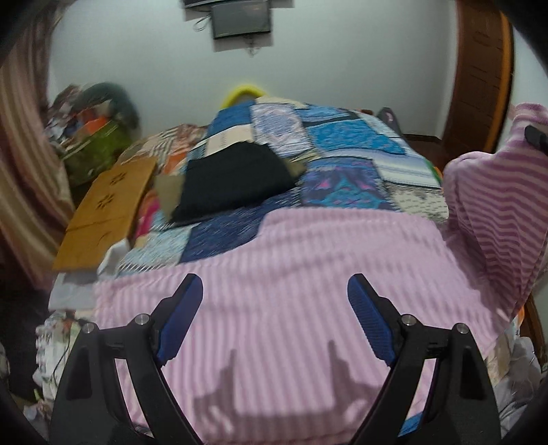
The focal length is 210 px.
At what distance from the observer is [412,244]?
0.24 meters

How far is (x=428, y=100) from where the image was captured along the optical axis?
1.44m

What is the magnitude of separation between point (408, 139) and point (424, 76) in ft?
2.39

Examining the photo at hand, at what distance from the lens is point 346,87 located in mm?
1381

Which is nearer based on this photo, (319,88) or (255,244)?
(255,244)

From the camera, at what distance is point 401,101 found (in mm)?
1467

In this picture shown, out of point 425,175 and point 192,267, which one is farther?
point 425,175

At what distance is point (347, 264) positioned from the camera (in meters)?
0.23

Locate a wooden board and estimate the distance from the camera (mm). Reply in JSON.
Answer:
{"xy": [106, 209], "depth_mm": 508}

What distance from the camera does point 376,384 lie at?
12.7 cm

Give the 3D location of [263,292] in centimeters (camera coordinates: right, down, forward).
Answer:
(-1.2, 8.0, 22.6)

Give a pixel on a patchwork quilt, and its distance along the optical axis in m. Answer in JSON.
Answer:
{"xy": [343, 161], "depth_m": 0.427}

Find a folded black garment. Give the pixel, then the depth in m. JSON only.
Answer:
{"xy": [236, 178], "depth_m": 0.416}

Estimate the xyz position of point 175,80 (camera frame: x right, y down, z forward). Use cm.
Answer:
(-71.7, -101.3, 115.1)

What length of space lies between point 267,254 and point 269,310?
72mm

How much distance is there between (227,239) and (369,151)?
0.40m

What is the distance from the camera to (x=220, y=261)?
10.58 inches

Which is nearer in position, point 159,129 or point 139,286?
point 139,286

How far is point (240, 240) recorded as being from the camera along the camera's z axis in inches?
12.71

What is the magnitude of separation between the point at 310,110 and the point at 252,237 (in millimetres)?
638
